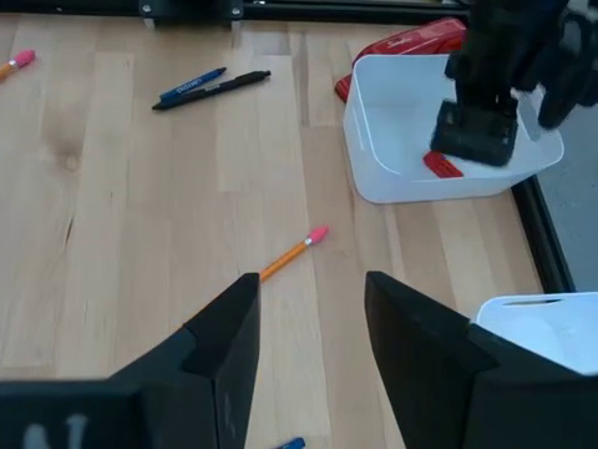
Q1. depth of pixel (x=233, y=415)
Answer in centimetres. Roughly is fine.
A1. About 7 centimetres.

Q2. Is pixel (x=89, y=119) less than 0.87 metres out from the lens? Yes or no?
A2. Yes.

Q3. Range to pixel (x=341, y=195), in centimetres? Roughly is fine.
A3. About 44 centimetres.

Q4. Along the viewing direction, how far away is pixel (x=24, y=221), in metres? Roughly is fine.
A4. About 0.38 metres.

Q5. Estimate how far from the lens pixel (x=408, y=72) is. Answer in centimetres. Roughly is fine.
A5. About 45 centimetres.

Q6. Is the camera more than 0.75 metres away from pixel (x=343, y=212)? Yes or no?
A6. No.

